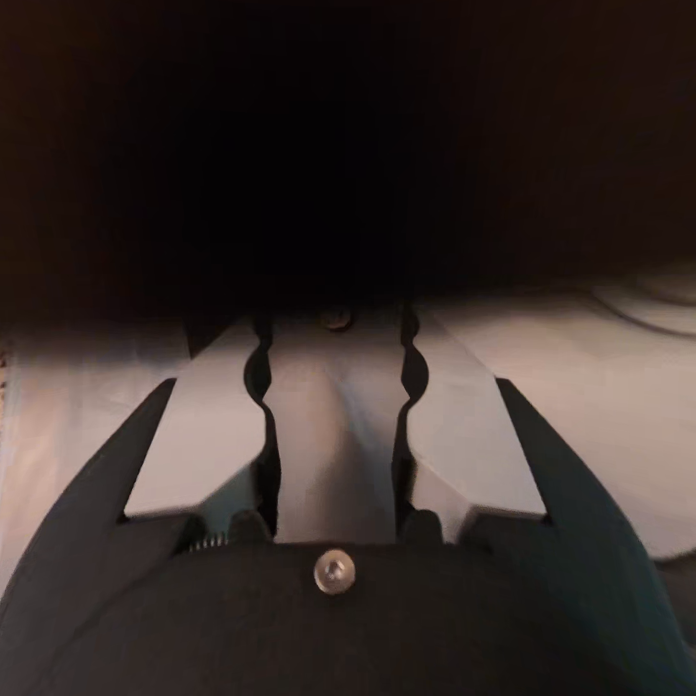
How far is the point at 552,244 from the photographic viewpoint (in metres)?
0.135

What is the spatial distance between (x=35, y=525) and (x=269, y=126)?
24.8 cm

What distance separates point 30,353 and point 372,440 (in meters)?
0.243

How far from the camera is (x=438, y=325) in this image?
115 millimetres

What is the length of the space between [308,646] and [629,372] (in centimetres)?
15.6

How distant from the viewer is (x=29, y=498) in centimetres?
19.2

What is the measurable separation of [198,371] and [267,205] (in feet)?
0.165

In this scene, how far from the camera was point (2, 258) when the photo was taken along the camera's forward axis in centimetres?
6.8

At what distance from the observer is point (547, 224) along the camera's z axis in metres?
0.130

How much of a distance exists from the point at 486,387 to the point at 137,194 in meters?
0.088

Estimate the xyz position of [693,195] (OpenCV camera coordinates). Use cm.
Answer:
(10.8, -4.8, 10.7)

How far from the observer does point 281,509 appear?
6.28 inches

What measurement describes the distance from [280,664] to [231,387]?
0.189 feet

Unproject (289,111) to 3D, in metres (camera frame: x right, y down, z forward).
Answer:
(-0.009, -0.037, 0.051)

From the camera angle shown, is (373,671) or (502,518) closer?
(373,671)

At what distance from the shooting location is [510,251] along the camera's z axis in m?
0.132

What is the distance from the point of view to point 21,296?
0.121 metres

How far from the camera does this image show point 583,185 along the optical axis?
0.116 meters

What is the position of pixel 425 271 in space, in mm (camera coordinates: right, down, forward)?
(38, -39, 167)
